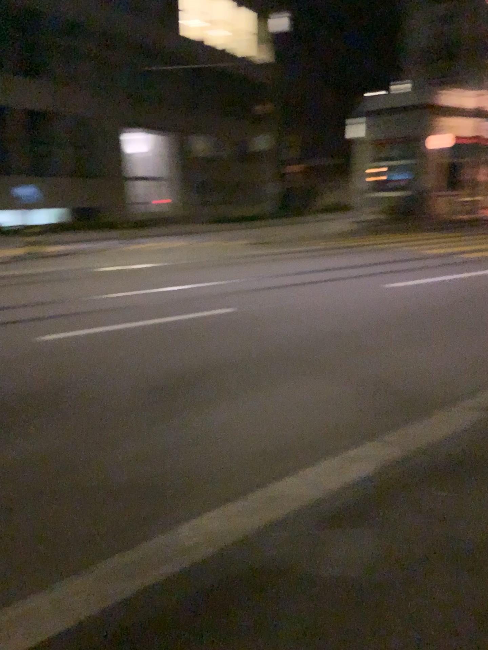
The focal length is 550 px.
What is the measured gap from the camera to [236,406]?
14.7ft

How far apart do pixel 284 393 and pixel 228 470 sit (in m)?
1.32

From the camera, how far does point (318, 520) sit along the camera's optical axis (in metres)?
2.71

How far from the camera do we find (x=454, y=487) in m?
2.92

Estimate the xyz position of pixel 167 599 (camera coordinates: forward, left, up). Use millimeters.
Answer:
(2211, 304, -1140)

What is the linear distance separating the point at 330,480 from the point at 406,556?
29.5 inches

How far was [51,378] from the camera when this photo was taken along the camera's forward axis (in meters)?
4.94

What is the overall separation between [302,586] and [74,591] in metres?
0.96

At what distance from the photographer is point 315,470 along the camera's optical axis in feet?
10.7

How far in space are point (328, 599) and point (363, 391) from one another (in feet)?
8.50

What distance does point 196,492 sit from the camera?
10.4 feet

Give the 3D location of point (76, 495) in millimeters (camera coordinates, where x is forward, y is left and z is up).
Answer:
(3168, 966, -1029)

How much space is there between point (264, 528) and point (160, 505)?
0.68m

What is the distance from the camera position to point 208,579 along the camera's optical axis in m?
2.31

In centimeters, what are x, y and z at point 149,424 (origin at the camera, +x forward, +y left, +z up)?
(416, 71, -81)

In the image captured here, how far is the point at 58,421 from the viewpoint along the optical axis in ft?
13.7

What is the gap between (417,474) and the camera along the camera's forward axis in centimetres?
309
